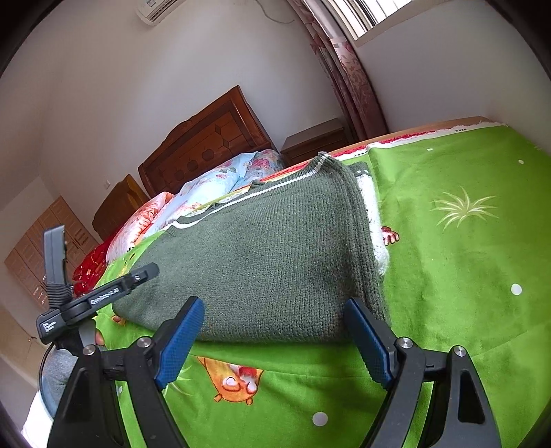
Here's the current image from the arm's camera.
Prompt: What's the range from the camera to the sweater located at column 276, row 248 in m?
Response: The sweater located at column 276, row 248 has a depth from the camera of 0.183 metres.

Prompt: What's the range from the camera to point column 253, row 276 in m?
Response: Point column 253, row 276 has a depth from the camera of 0.173 metres.

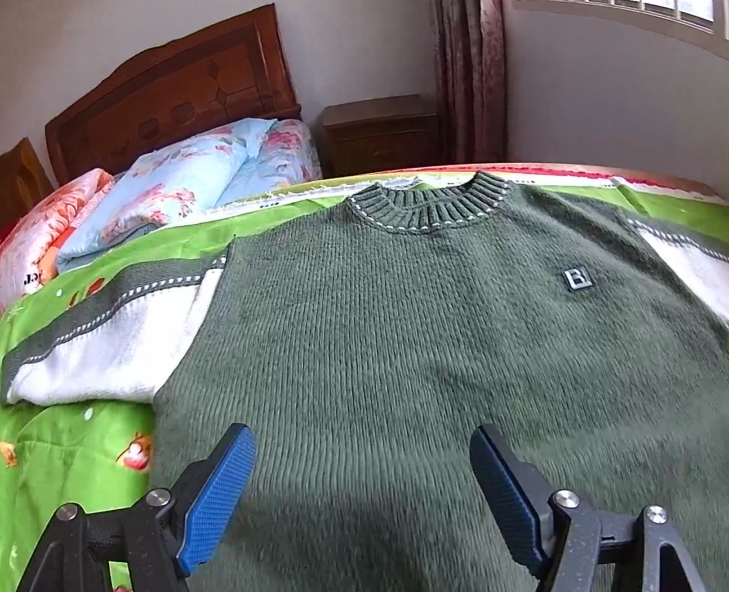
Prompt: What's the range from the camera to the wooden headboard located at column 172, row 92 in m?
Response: The wooden headboard located at column 172, row 92 has a depth from the camera of 1.291 metres.

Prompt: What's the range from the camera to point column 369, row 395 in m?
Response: Point column 369, row 395 has a depth from the camera of 0.184 metres.

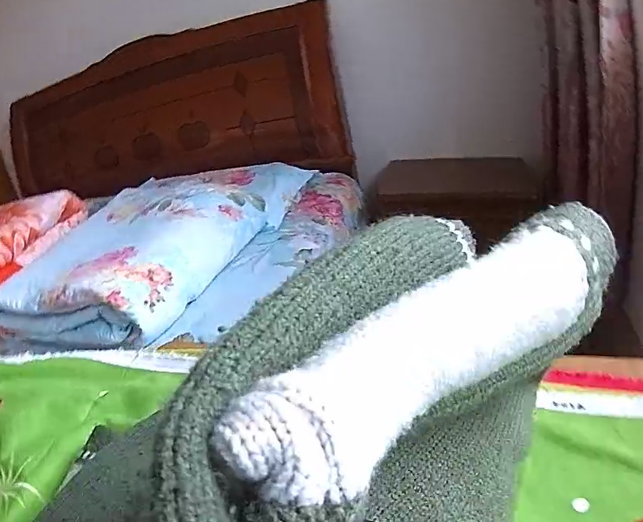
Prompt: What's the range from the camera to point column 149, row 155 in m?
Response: Point column 149, row 155 has a depth from the camera of 1.786 metres.

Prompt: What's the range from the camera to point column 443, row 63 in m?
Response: Point column 443, row 63 has a depth from the camera of 1.513 metres.

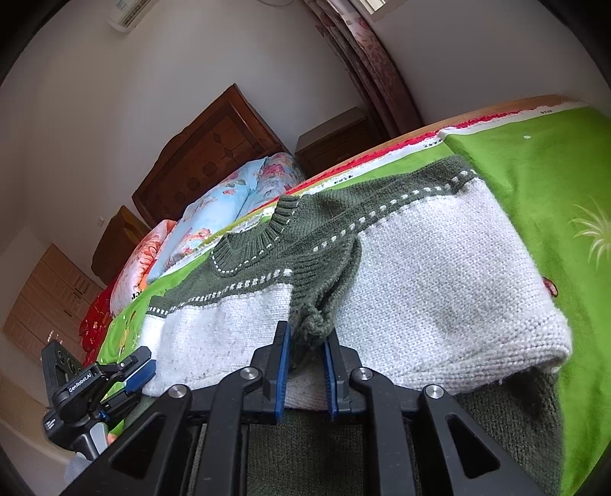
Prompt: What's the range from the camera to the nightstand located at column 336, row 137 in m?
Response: The nightstand located at column 336, row 137 has a depth from the camera of 1.186 metres.

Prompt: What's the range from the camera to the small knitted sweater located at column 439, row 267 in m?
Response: The small knitted sweater located at column 439, row 267 has a depth from the camera of 0.105 metres.

